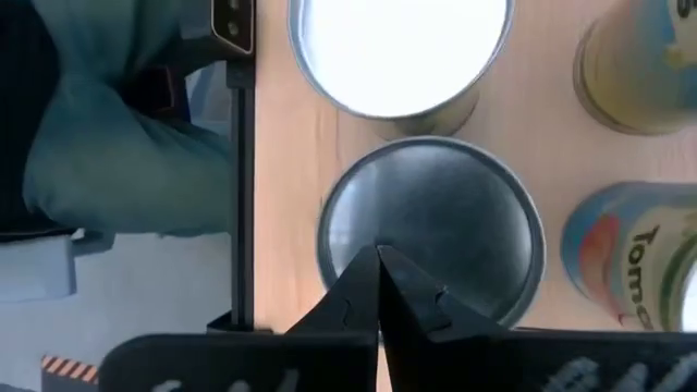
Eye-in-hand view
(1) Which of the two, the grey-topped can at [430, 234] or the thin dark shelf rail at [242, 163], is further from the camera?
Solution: The thin dark shelf rail.
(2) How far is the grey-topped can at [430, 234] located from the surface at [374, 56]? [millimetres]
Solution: 58 mm.
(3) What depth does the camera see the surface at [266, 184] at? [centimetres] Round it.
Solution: 27 cm.
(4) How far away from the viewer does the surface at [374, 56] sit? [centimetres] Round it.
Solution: 11 cm.
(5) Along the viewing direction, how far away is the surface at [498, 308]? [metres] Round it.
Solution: 0.10 m.
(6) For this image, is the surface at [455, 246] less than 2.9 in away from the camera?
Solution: No.
